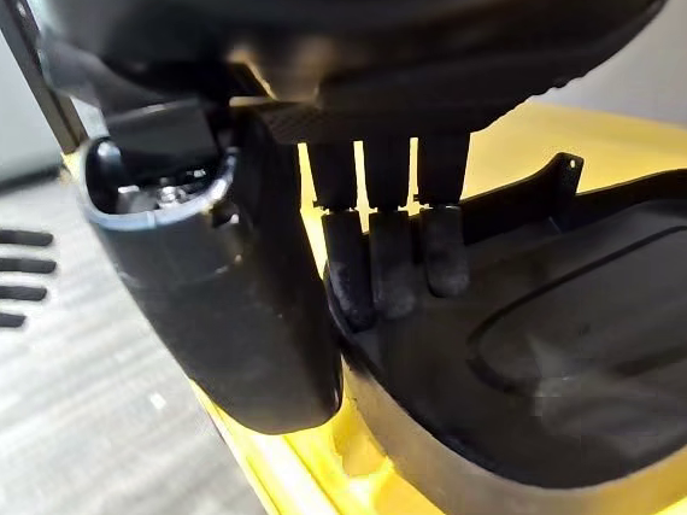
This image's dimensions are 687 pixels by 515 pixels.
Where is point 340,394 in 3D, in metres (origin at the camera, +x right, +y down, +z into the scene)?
(-0.001, 0.037, 0.097)

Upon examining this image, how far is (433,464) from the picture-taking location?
0.08m

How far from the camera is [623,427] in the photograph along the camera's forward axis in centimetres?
10.0

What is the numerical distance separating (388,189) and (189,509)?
0.78 metres

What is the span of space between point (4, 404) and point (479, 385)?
1.22 metres

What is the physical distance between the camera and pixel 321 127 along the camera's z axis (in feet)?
0.24

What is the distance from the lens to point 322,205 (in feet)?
0.40

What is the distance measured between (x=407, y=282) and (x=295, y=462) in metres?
0.09

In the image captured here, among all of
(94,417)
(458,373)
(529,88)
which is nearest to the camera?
(529,88)

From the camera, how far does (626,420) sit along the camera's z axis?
100mm

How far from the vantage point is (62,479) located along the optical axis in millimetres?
719

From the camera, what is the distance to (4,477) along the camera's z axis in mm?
728

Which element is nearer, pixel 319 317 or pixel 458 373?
pixel 319 317

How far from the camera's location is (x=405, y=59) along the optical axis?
0.170ft

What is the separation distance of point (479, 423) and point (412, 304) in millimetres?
39

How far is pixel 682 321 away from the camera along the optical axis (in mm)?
132

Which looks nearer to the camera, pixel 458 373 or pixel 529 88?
pixel 529 88

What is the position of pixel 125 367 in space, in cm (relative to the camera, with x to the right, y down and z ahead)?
(-58.5, 29.5, 97.8)

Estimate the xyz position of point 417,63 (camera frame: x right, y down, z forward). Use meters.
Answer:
(0.010, -0.027, 0.053)

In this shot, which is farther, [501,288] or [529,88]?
[501,288]

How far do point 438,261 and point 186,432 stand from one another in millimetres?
862

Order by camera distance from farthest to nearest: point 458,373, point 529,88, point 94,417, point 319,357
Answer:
point 94,417 → point 458,373 → point 319,357 → point 529,88

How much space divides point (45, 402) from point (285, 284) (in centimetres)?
115.2
